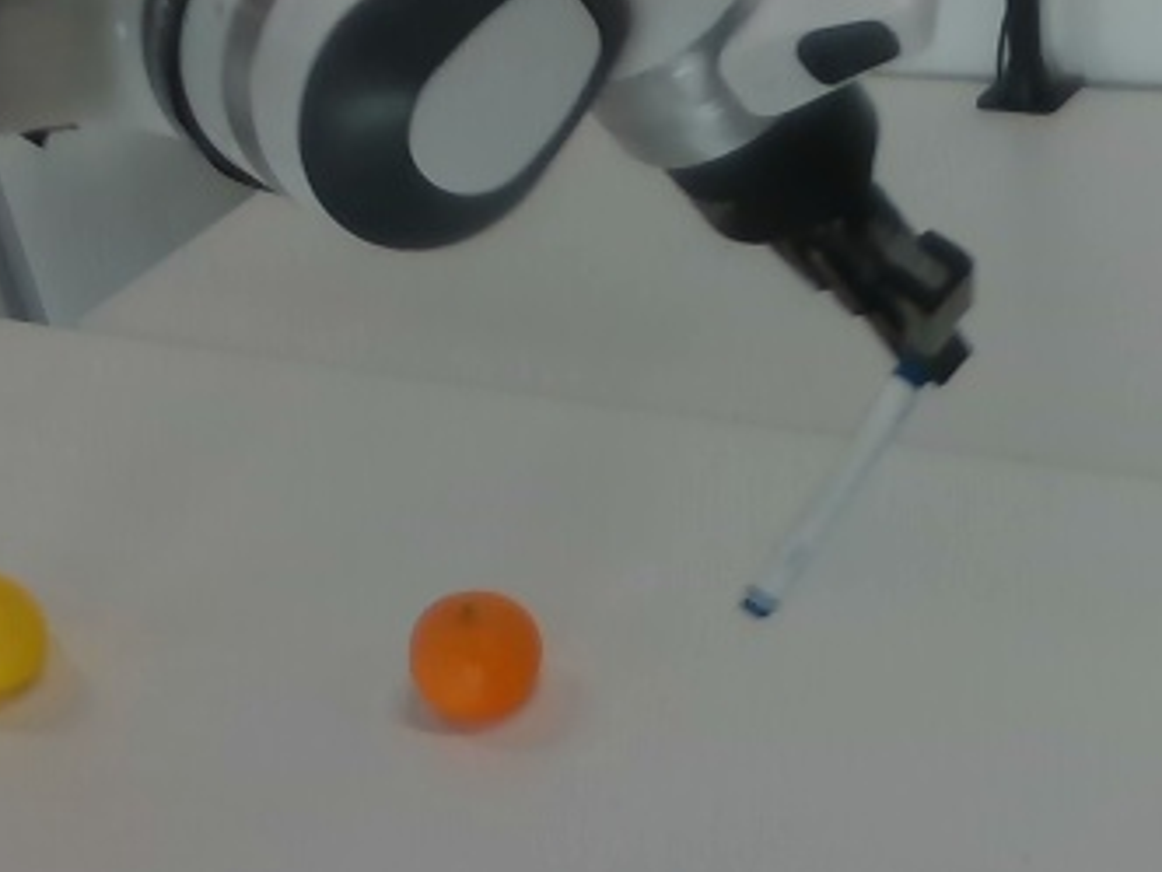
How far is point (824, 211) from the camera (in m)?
0.753
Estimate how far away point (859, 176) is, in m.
0.754
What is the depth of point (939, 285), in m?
0.765
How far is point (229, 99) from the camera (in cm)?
64.0
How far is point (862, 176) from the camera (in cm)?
75.6
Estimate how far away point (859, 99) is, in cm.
75.5
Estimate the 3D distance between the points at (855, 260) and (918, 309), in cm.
3.1
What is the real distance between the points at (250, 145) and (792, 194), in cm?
19.5
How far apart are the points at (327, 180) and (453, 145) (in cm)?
3.8
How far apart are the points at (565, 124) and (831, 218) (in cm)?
14.5
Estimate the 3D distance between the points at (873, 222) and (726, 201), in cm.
5.9
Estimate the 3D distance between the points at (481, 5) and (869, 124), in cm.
19.3
